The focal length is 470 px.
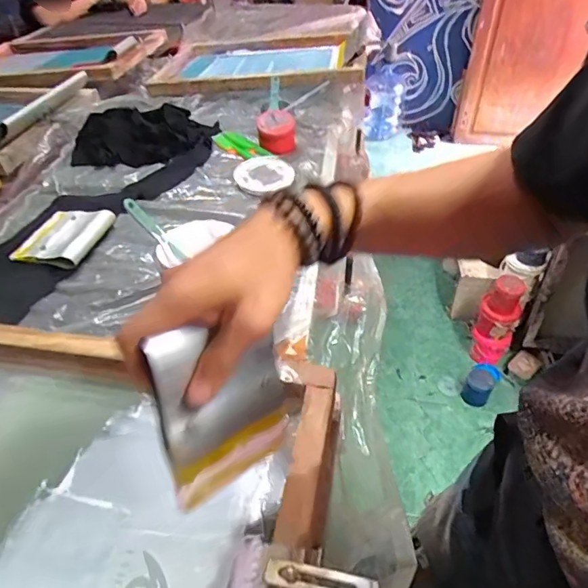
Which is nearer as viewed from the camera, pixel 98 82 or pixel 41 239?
pixel 41 239

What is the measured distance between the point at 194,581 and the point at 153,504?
8.1 centimetres

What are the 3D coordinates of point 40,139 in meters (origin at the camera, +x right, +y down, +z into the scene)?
(-0.668, -0.409, 1.249)

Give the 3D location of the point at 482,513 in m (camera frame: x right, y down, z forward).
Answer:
(0.219, 0.255, 0.549)

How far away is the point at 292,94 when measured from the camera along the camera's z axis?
1.384 m

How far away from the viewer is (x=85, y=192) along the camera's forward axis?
1105 millimetres

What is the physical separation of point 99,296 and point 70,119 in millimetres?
779

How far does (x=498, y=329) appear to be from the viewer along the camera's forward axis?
1.695m

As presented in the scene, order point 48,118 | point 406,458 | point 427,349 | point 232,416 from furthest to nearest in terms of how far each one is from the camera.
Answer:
point 427,349 > point 406,458 > point 48,118 > point 232,416

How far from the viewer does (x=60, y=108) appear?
1295mm

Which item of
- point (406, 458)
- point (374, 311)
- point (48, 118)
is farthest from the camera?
point (406, 458)

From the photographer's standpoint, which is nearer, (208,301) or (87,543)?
(208,301)

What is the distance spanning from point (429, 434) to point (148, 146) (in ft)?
4.061

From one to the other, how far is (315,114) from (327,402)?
1.124m

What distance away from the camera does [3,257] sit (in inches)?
35.01

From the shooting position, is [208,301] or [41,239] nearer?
[208,301]

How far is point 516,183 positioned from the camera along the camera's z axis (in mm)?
376

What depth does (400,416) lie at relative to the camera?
162.1 centimetres

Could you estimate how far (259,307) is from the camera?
0.303 metres

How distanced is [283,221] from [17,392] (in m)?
0.440

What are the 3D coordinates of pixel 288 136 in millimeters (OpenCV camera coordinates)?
(-14, -394, 1183)

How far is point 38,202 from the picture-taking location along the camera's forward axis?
1067mm

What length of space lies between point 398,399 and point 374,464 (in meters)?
1.111
